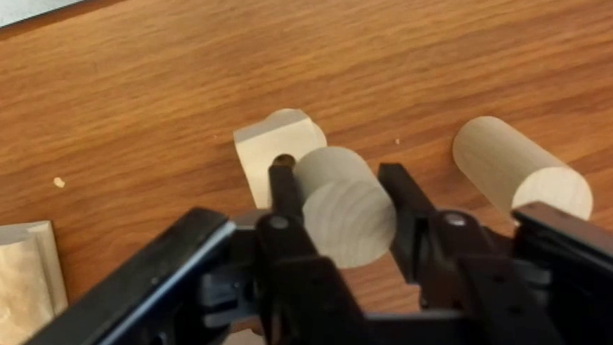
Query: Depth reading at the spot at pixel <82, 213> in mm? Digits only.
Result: 257
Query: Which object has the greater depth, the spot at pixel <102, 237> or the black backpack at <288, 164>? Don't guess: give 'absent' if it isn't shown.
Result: absent
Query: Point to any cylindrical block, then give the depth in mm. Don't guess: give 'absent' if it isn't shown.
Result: <349, 225>, 156 mm
